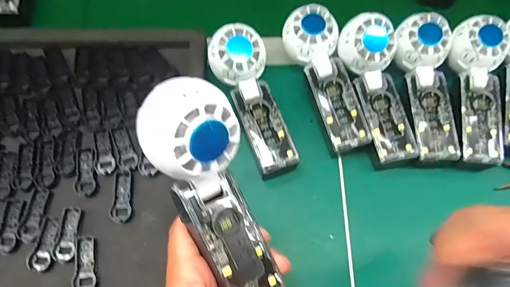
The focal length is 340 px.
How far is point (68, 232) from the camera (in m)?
0.342
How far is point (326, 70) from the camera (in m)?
0.356
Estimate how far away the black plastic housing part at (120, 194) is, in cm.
35.7
